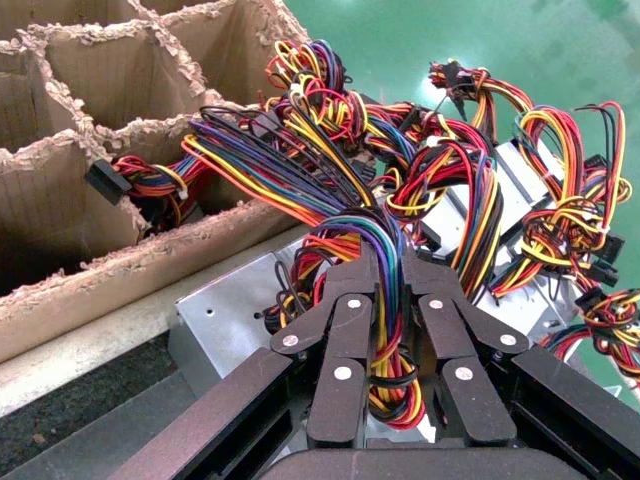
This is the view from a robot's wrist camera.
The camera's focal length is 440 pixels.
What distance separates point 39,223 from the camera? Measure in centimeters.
32.9cm

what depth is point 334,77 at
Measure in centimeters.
32.1cm

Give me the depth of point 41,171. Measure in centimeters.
28.3cm

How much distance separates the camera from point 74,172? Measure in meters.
0.303m

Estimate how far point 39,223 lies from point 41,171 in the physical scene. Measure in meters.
0.063m

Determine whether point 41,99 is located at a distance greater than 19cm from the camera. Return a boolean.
true

